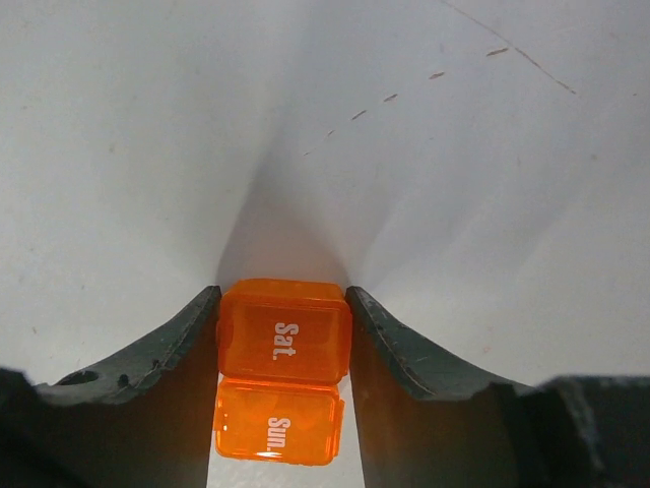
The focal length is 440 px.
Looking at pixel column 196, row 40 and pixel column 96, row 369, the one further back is pixel column 196, row 40.
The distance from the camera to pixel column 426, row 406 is 2.5in.
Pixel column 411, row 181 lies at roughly 5.7in from the camera.
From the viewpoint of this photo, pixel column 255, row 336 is 5.1in away.
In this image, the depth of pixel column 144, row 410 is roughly 2.4in.
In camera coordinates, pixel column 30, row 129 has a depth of 5.1in.
